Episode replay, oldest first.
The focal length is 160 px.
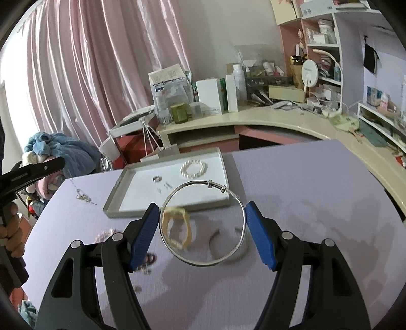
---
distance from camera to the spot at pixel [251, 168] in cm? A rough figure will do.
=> roughly 37cm
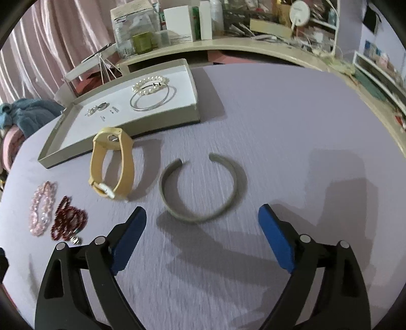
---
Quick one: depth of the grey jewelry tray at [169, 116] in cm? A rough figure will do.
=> roughly 17cm
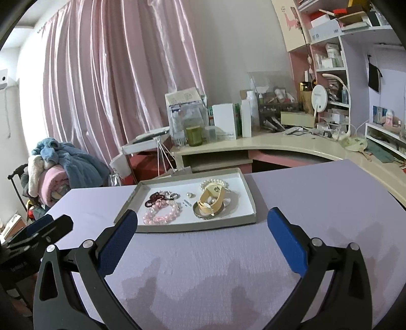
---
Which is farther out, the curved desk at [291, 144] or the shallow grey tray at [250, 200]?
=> the curved desk
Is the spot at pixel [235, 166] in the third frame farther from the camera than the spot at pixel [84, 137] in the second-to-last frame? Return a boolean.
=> true
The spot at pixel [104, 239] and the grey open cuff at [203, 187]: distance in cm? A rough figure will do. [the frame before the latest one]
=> roughly 9cm
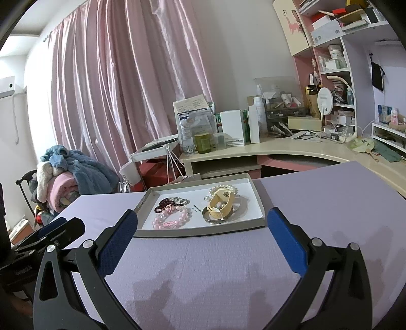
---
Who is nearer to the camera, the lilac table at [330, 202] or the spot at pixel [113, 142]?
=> the lilac table at [330, 202]
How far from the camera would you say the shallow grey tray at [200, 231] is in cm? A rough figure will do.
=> roughly 27cm
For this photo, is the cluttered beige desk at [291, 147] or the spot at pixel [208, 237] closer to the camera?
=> the spot at pixel [208, 237]
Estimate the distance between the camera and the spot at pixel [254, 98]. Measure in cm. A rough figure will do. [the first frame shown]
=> roughly 81cm
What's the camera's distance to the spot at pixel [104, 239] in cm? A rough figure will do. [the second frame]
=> roughly 7cm
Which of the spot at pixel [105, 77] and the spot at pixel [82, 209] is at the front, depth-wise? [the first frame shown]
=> the spot at pixel [82, 209]
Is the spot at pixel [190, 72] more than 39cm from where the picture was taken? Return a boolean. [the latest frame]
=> true
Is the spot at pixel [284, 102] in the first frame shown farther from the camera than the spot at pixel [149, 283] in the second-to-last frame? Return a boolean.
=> true
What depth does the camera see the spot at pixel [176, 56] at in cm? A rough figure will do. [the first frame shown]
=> roughly 86cm
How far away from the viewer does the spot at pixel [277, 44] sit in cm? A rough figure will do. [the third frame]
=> roughly 82cm
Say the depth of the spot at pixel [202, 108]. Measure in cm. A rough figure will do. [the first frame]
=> roughly 77cm
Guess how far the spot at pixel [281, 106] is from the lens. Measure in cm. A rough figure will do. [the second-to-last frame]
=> roughly 89cm
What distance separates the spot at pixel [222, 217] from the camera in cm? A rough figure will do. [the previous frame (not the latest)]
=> roughly 30cm
